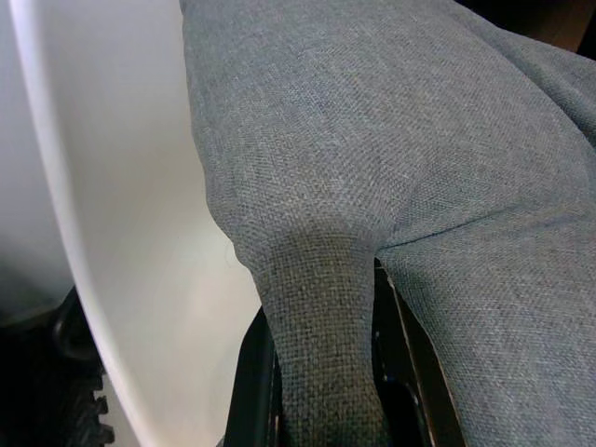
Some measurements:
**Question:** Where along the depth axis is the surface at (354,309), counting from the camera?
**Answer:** 0.068 m

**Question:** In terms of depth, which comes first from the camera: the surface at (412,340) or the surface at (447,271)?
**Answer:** the surface at (412,340)

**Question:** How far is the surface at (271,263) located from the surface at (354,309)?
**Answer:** 0.017 m

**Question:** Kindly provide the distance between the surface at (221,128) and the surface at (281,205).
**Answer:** 0.038 m

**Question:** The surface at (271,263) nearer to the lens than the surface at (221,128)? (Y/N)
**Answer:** Y

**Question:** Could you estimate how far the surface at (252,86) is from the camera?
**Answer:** 0.109 m

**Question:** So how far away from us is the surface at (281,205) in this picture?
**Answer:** 0.078 m

